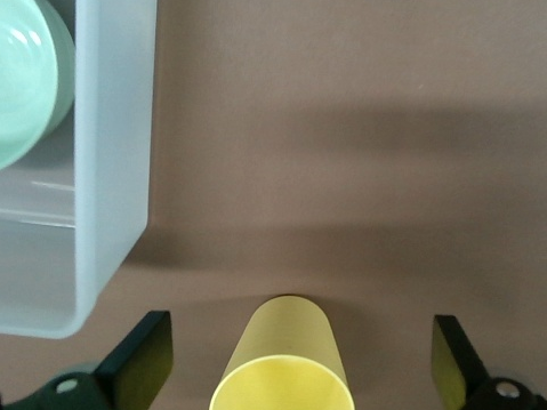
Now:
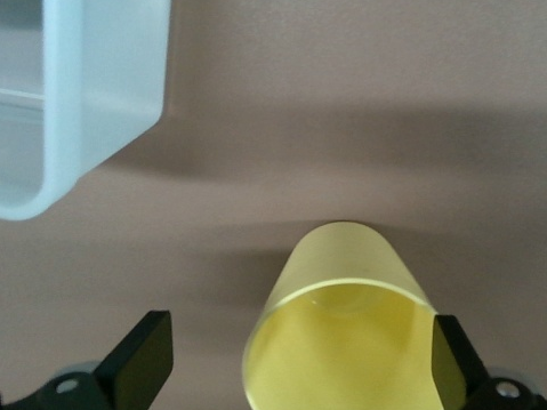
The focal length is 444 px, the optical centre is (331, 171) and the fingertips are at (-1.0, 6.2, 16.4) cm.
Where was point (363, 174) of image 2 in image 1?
[301, 259]
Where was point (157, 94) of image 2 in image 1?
[143, 211]
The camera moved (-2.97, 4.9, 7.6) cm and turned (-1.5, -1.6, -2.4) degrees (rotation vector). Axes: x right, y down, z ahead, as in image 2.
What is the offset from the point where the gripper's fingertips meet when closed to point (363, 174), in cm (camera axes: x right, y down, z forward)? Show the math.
Match in image 1: (301, 259)
Lens distortion: small
With the camera's turn undone = (301, 259) rotated by (1.5, 1.6, 2.4) degrees = (310, 246)
Parallax in y = 246 - 174 = 72 px
Pixels from centre = 246 - 171 = 75 px
Depth = (focal length · move down - pixels from centre · move ahead) / parallax = (444 · 4.9 - 75 · 7.6) / 72 = (2175.6 - 570) / 72 = 1605.6 / 72 = 22.3 cm
Right of the camera = (x - centre x) · depth / focal length = (363 - 331) · 22.3 / 444 = 1.6 cm
Down from the camera = (y - centre y) · depth / focal length = (174 - 171) · 22.3 / 444 = 0.2 cm
From the fingertips = (right, down, depth) - fingertips = (1.6, 0.2, 22.3) - (-1.0, 6.2, 16.4) = (2.6, -6.0, 5.9) cm
Would closing now pinch that exact spot? no
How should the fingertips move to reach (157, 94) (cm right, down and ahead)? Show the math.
Match in image 1: (143, 211)
Lens distortion: small
With the camera's turn undone = (143, 211) rotated by (1.5, 1.6, 2.4) degrees = (157, 191)
Parallax in y = 191 - 94 = 97 px
Pixels from centre = 191 - 171 = 20 px
Depth = (focal length · move down - pixels from centre · move ahead) / parallax = (444 · 4.9 - 20 · 7.6) / 97 = (2175.6 - 152) / 97 = 2023.6 / 97 = 20.9 cm
Right of the camera = (x - centre x) · depth / focal length = (157 - 331) · 20.9 / 444 = -8.2 cm
Down from the camera = (y - centre y) · depth / focal length = (94 - 171) · 20.9 / 444 = -3.6 cm
From the fingertips = (right, down, depth) - fingertips = (-8.2, -3.6, 20.9) - (-1.0, 6.2, 16.4) = (-7.2, -9.8, 4.5) cm
Would closing now pinch that exact spot? no
